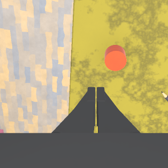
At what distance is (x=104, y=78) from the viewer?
408 mm

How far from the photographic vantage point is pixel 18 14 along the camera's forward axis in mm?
1220

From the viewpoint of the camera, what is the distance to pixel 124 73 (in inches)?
15.74

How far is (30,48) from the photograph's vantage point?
1.312m

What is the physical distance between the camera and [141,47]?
14.74 inches

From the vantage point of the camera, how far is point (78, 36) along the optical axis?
14.71 inches

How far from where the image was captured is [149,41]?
368 millimetres

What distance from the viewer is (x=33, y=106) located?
1.510 metres

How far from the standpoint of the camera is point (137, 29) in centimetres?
36.0

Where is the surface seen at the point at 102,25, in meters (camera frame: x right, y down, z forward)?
(0.030, -0.090, 0.362)
